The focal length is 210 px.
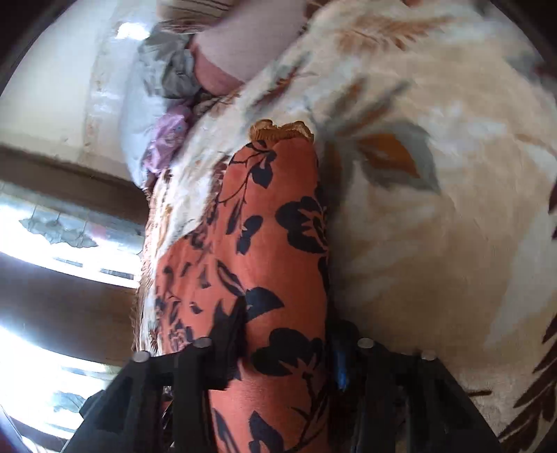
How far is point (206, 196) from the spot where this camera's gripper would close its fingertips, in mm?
232

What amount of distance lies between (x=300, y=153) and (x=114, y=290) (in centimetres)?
110.7

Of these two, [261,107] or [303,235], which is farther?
[261,107]

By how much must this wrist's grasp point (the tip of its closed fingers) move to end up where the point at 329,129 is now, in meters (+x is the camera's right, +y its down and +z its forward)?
(0.036, -0.128, 0.018)

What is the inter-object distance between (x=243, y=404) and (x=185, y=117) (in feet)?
1.92

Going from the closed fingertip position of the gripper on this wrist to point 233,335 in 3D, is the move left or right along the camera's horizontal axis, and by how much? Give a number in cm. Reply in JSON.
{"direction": "left", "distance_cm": 2.1}

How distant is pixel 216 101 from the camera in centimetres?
41.5

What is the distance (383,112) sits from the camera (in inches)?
4.46

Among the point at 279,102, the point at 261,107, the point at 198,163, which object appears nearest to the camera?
the point at 279,102

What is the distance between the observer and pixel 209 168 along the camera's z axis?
329 millimetres

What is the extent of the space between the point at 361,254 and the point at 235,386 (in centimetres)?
8.9

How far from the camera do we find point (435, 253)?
0.257ft

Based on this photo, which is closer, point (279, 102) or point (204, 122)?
point (279, 102)

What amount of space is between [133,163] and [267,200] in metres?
0.88

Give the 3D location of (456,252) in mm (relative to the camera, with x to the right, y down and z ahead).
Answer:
(76, 3, 71)

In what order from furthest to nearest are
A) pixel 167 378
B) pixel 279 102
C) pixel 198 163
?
1. pixel 198 163
2. pixel 279 102
3. pixel 167 378

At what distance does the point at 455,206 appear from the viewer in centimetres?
7.4

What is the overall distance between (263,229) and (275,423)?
0.278ft

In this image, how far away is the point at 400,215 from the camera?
0.10 m

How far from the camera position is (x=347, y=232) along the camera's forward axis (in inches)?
4.57

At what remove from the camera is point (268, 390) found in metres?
0.07

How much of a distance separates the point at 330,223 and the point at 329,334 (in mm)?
66

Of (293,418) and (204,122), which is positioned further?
(204,122)

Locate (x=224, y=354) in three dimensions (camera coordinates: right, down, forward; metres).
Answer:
(-0.022, 0.041, 0.072)

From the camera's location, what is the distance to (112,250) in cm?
85.4

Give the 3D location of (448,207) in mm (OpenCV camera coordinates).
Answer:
(77, -18, 77)

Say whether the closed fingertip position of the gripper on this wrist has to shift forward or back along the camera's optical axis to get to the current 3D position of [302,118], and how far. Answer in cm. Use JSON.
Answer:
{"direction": "forward", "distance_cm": 4.7}
